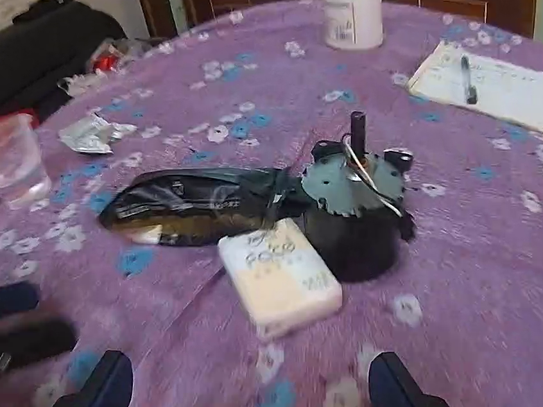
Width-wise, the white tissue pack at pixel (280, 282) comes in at 48 mm.
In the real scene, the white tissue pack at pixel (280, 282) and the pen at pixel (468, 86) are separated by 347 mm, point to point.
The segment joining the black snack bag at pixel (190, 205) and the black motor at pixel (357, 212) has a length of 114 mm.
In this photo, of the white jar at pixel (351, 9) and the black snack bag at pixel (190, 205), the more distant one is the white jar.
